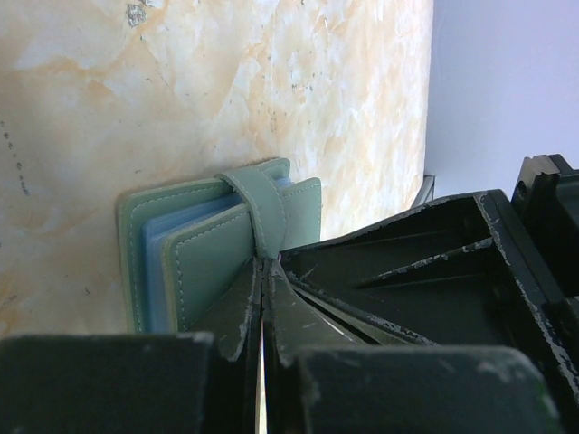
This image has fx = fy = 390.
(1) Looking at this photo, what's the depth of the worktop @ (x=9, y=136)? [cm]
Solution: 9
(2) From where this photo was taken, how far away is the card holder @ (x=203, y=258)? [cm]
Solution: 12
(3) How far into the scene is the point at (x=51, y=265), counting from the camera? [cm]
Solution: 10
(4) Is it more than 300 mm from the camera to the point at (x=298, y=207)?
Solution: No
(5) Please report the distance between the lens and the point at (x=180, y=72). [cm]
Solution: 13
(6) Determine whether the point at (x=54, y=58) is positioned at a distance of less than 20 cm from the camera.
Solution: Yes
